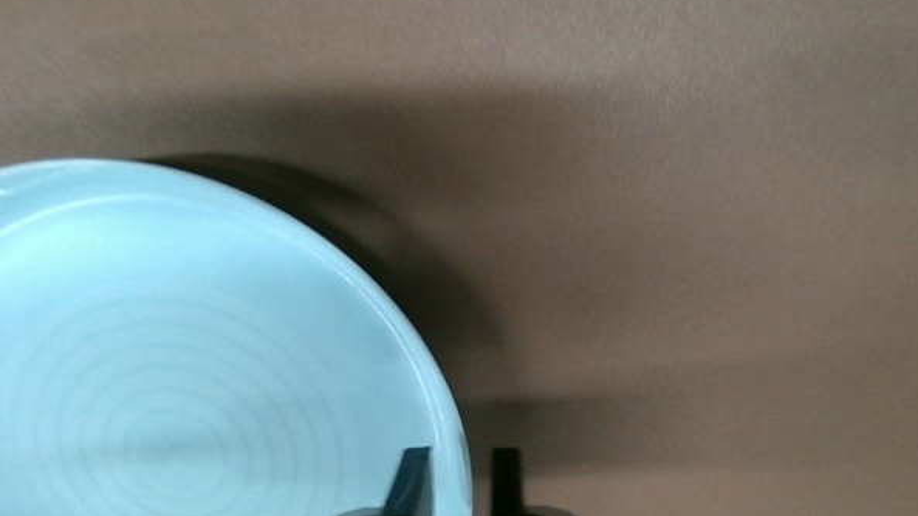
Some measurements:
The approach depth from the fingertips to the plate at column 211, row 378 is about 0.5 centimeters.
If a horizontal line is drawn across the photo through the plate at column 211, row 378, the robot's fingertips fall below it.
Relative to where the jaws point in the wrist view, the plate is 2.8 centimeters up.
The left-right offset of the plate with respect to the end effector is 6.9 centimeters left.
